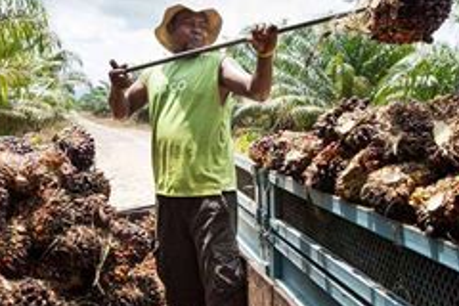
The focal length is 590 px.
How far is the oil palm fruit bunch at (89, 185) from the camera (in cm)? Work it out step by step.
Edges: (62, 183), (111, 188)
Actual size: about 33.0 cm
Size in pixels = sqrt((111 - 62)^2 + (188 - 183)^2) = 49 px
Depth = focal length * actual size / size in pixels = 590 * 33.0 / 49 = 397.3 cm
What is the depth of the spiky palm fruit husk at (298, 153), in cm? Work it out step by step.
Edges: (314, 135), (285, 175)
Actual size: about 23.5 cm
Size in pixels = sqrt((314 - 285)^2 + (175 - 135)^2) = 49 px
Depth = focal length * actual size / size in pixels = 590 * 23.5 / 49 = 283.0 cm
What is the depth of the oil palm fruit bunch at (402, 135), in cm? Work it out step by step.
Edges: (406, 101), (406, 161)
Actual size: about 21.8 cm
Size in pixels = 161 - 101 = 60 px
Depth = focal length * actual size / size in pixels = 590 * 21.8 / 60 = 214.4 cm
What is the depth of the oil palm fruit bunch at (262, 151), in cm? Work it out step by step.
Edges: (263, 135), (263, 168)
Actual size: about 19.4 cm
Size in pixels = 168 - 135 = 33 px
Depth = focal length * actual size / size in pixels = 590 * 19.4 / 33 = 346.8 cm
